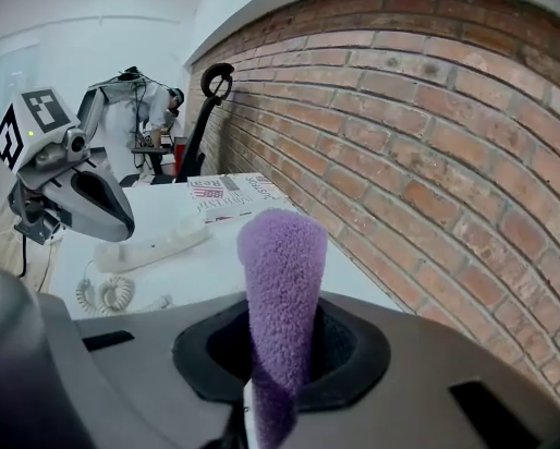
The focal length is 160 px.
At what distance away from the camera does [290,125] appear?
474mm

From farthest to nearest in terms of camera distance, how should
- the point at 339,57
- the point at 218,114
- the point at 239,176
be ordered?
the point at 218,114
the point at 239,176
the point at 339,57

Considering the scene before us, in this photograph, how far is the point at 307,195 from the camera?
0.48m

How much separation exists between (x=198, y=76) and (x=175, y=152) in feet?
3.23

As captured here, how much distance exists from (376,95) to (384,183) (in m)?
0.20

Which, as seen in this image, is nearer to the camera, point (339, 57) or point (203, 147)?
point (339, 57)

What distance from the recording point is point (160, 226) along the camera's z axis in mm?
319

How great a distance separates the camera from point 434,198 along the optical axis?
0.23 m

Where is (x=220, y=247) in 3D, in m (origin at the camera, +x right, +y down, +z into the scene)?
(-0.120, 0.048, 0.324)

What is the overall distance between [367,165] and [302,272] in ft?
1.13

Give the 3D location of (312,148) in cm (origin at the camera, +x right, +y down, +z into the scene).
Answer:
(9.1, -21.3, 42.9)

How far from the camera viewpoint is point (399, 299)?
12.39 inches

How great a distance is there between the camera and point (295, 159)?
0.49 metres

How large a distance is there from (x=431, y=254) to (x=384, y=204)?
142mm

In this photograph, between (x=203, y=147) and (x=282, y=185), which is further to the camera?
(x=203, y=147)

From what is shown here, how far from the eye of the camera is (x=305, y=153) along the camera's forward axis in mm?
451

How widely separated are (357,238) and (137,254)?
45.1 cm

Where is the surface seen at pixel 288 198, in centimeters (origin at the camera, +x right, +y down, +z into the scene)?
(2.8, -8.6, 54.9)

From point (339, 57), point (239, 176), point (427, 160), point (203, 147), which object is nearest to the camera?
point (427, 160)

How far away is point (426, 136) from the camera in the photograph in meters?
0.21

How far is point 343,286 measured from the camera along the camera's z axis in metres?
0.33

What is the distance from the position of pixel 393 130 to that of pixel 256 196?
36.7 cm

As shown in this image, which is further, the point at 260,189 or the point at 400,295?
the point at 260,189
